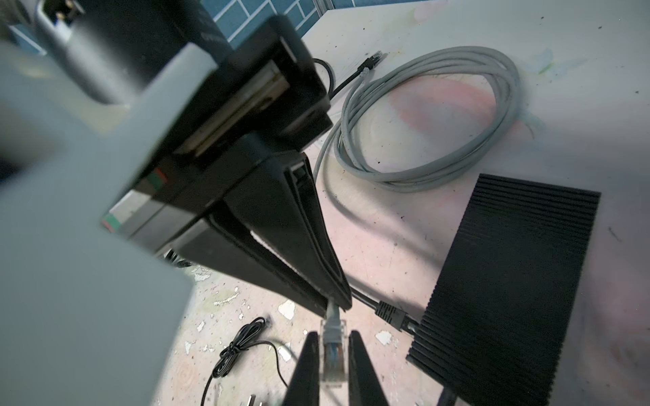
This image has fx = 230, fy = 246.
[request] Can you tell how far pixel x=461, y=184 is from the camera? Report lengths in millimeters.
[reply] Roughly 209 mm.
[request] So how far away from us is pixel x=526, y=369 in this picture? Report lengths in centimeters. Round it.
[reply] Looks like 12 cm.
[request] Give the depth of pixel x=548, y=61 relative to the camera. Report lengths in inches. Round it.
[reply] Its depth is about 9 in.
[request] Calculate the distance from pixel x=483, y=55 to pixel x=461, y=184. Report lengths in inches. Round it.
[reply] I'd say 6 in.
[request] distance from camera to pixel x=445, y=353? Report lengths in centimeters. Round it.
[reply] Approximately 14 cm.
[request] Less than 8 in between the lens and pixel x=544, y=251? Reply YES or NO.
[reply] YES
